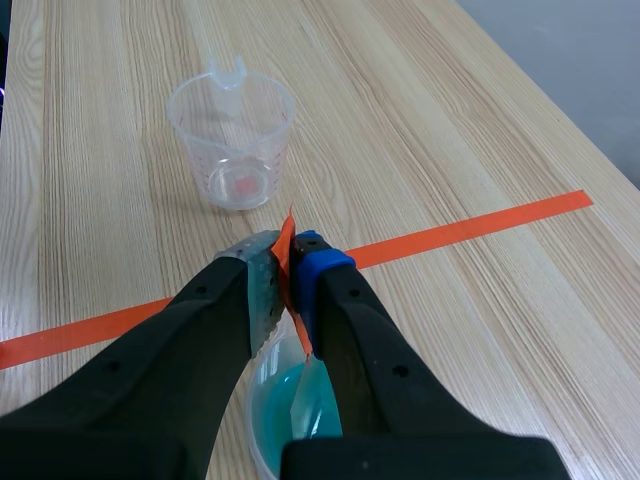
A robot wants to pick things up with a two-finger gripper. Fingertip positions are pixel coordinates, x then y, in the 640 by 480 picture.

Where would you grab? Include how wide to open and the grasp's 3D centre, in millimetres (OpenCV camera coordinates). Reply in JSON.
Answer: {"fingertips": [[258, 138], [317, 141]], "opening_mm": 48, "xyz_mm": [-31, -81, 323]}

